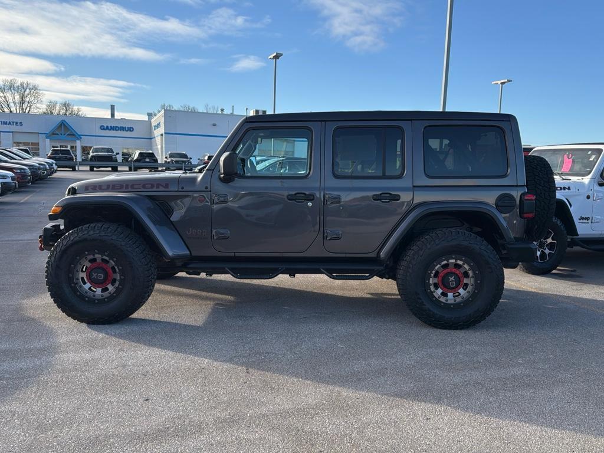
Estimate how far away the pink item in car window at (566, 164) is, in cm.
780.5
